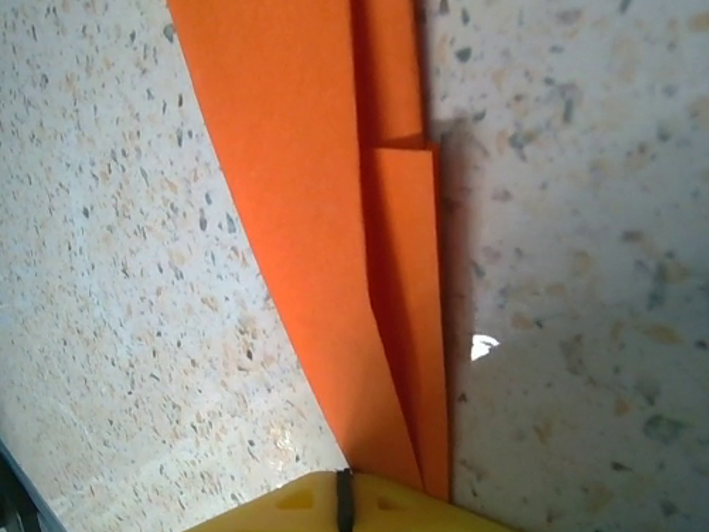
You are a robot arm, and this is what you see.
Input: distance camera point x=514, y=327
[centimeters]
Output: Point x=514, y=327 sits about 6.5 centimeters away.
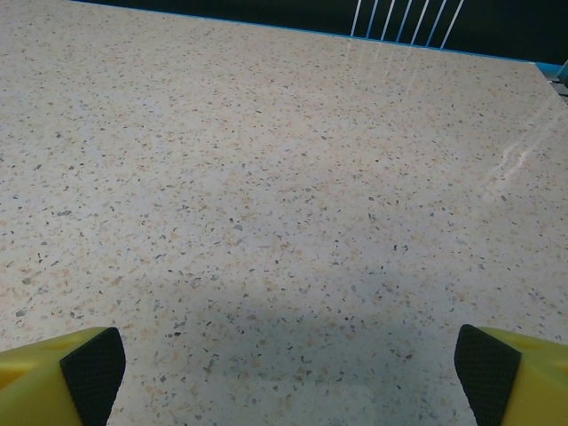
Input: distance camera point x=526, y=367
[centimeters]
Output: Point x=526, y=367 sits about 6.7 centimeters away.
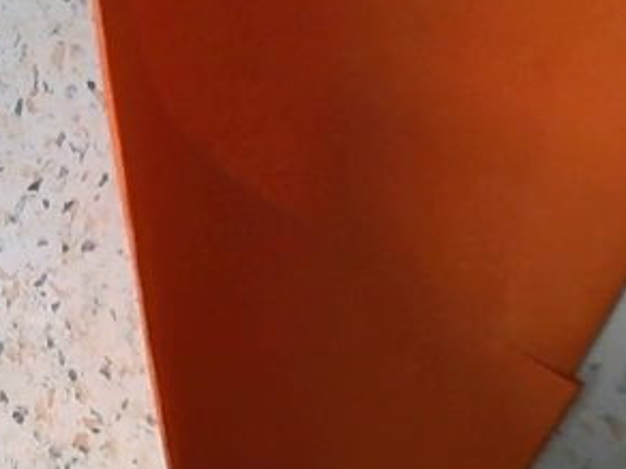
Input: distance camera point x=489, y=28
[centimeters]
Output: Point x=489, y=28 sits about 9.8 centimeters away.
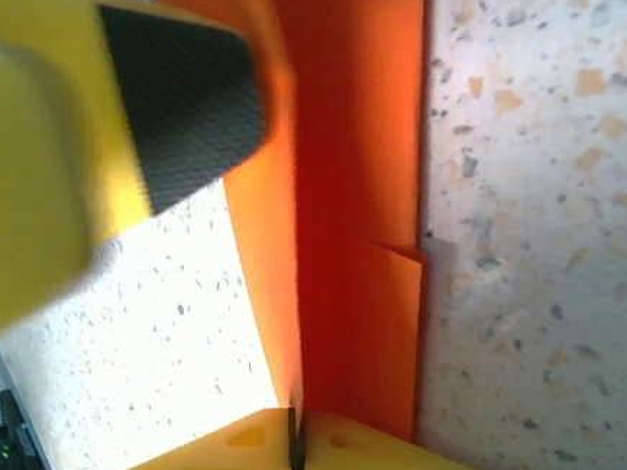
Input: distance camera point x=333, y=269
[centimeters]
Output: Point x=333, y=269 sits about 8.4 centimeters away.
